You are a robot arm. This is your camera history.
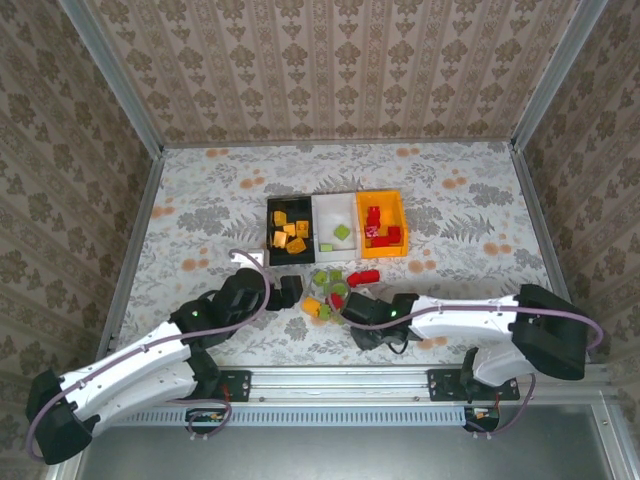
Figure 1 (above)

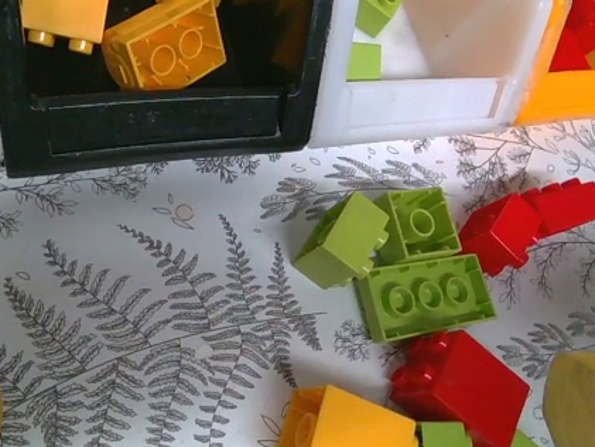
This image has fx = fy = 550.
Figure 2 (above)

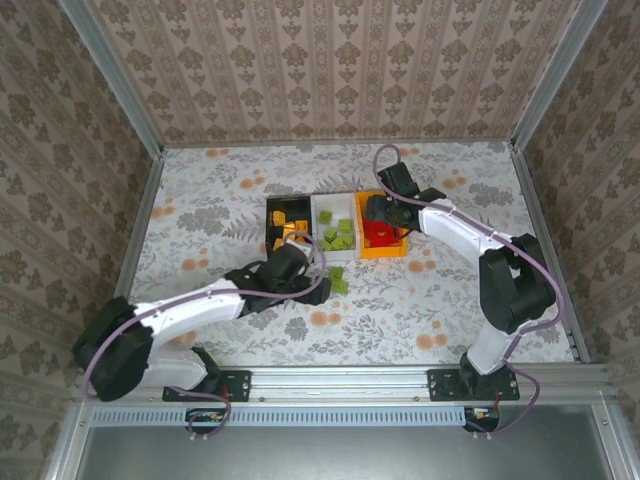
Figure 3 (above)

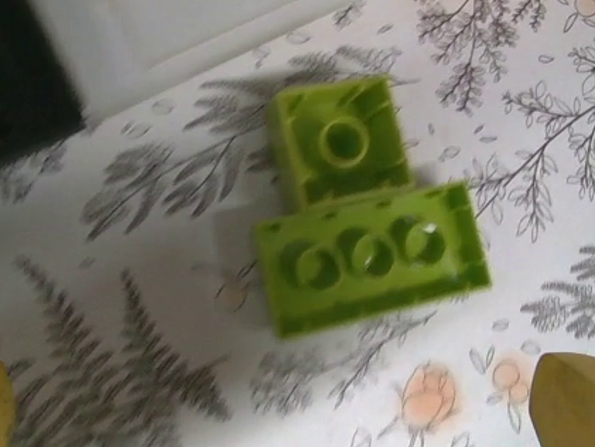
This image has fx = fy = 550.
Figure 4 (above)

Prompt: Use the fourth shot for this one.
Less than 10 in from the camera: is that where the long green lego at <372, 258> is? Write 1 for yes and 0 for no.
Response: 1

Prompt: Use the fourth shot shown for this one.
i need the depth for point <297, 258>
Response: 6.0 in

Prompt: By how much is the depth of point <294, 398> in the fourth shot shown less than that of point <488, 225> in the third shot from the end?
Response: 4.2 in

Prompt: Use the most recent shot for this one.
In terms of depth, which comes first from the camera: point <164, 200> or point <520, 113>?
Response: point <164, 200>

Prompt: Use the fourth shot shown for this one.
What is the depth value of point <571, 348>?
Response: 7.1 in

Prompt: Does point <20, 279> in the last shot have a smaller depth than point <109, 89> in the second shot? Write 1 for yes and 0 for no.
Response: 1

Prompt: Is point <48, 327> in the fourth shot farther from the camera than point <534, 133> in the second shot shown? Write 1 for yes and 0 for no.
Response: 0

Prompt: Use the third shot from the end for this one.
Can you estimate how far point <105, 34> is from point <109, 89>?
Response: 1.0 in

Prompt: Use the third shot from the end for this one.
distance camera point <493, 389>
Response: 9.1 in

